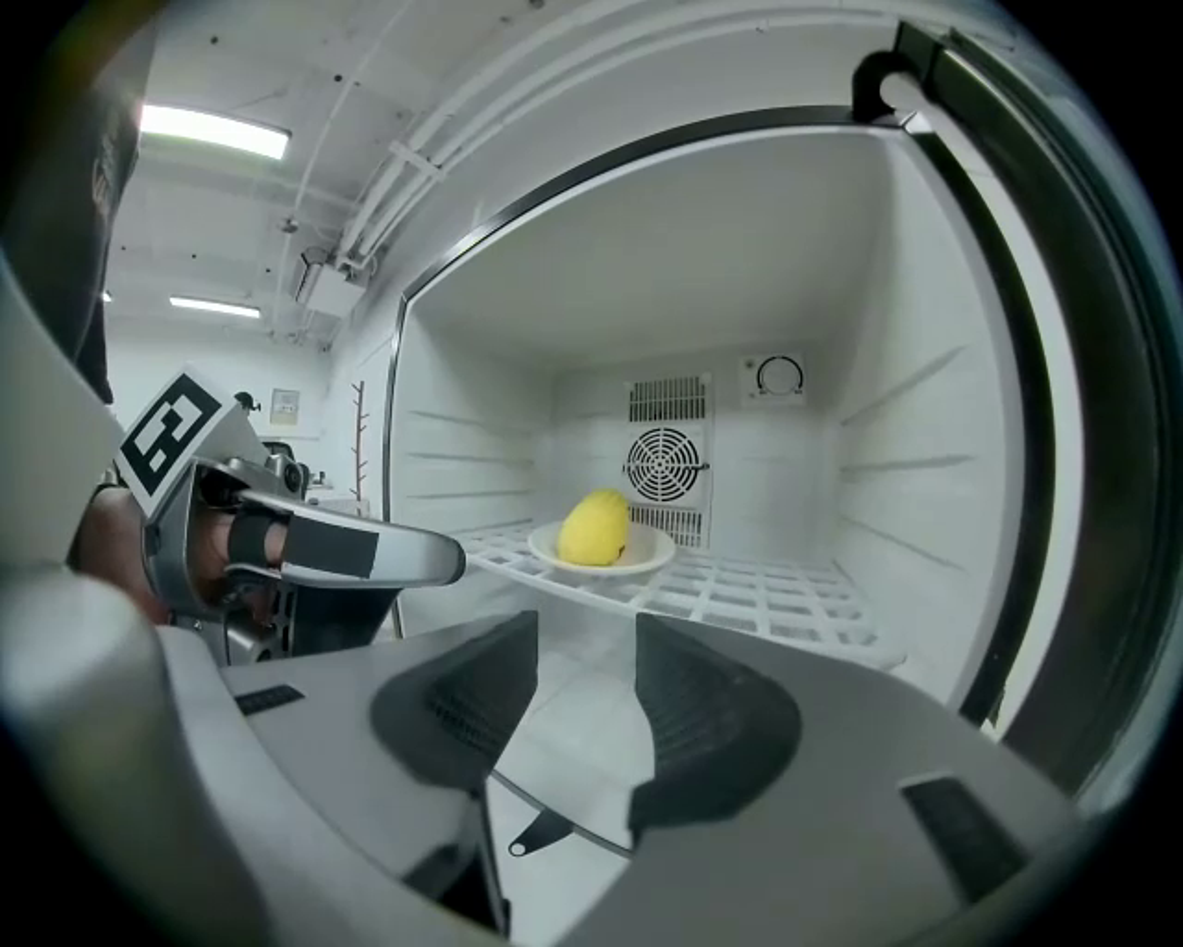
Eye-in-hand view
To grasp the round fan grille, the gripper must open about 8.4 cm.
The Euclidean distance from the round fan grille located at [662, 465] to the vent located at [668, 400] measures 7.5 cm.
